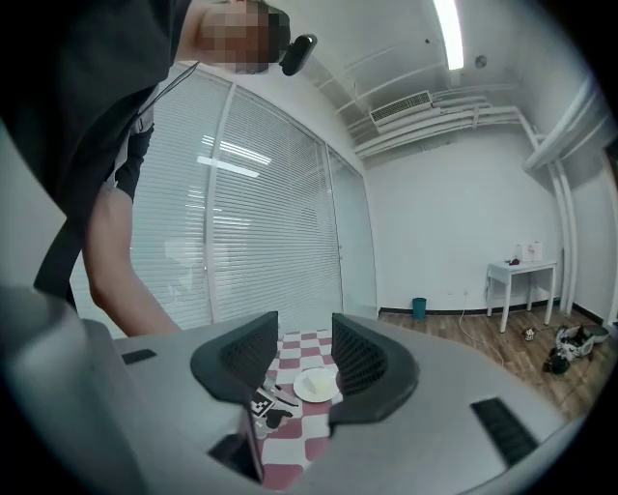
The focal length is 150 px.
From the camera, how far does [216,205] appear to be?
1.985ft

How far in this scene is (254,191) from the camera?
0.759 meters

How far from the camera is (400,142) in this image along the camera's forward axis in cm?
160.5

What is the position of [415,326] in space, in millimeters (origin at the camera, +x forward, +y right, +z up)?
(1520, 1419, -1092)

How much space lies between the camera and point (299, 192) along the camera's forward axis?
1.025 meters

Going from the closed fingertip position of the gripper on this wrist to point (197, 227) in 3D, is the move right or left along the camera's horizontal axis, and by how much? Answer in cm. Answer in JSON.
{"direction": "left", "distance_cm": 47.8}

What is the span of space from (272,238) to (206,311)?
50.5 centimetres

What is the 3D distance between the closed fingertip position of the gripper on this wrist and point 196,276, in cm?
62.9

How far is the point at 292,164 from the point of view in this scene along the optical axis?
3.273 ft

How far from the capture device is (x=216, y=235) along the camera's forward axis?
59.7 centimetres

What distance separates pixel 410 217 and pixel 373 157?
1194mm

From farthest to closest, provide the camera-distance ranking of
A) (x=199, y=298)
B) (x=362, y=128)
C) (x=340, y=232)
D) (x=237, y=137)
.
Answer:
(x=362, y=128) → (x=340, y=232) → (x=237, y=137) → (x=199, y=298)

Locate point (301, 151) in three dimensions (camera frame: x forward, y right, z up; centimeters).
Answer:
(109.9, -6.0, 78.0)

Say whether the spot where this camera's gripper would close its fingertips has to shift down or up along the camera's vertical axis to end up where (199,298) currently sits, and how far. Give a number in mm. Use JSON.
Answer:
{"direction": "down", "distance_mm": 178}

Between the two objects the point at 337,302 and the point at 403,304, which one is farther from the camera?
the point at 403,304

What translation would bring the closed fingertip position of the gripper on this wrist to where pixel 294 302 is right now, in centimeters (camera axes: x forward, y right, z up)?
(77.7, -8.1, -31.6)

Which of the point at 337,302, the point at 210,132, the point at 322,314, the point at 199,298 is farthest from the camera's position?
the point at 337,302

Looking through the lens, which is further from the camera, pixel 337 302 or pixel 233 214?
pixel 337 302

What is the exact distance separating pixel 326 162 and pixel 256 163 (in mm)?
841

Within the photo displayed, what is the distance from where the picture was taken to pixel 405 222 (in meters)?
1.896

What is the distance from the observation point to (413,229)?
5.977 feet

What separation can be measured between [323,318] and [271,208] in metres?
0.902

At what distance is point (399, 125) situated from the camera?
4.653ft

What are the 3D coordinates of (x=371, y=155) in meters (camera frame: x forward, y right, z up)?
(1.971, 0.979, 1.396)

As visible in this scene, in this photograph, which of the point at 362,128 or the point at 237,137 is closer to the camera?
the point at 237,137

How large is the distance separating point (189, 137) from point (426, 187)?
2578 millimetres

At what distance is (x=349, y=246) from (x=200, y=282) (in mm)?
1306
